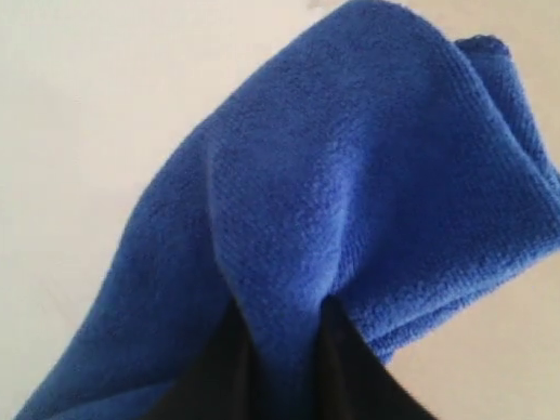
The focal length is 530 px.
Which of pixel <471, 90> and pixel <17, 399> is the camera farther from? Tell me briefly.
Looking at pixel <471, 90> and pixel <17, 399>, the one further back is pixel <17, 399>.

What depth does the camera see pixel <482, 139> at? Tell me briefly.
The estimated depth of pixel <482, 139> from the camera is 4.8 in.

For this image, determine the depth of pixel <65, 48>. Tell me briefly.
From the lens, pixel <65, 48> is about 8.7 in away.

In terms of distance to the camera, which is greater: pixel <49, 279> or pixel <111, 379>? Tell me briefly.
Looking at pixel <49, 279> and pixel <111, 379>, the one further back is pixel <49, 279>.

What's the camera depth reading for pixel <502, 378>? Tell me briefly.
In this image, the depth of pixel <502, 378> is roughly 11.0 in.

